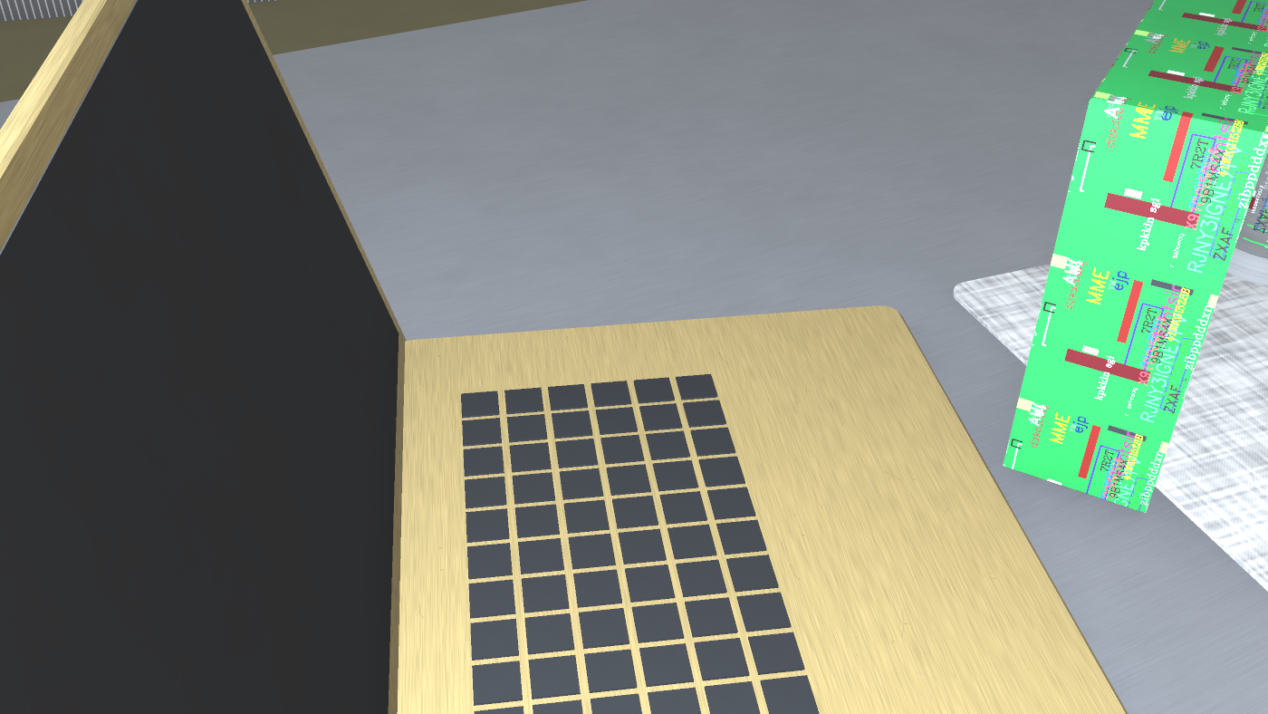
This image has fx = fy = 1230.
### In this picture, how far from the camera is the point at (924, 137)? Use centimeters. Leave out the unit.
77.7

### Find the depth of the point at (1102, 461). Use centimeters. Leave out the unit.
49.0

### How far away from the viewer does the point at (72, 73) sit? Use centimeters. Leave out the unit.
29.8

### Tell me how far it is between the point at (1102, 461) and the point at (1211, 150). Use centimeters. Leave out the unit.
13.7

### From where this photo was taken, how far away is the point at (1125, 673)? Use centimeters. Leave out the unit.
42.9

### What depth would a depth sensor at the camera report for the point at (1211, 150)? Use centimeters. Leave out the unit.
40.8

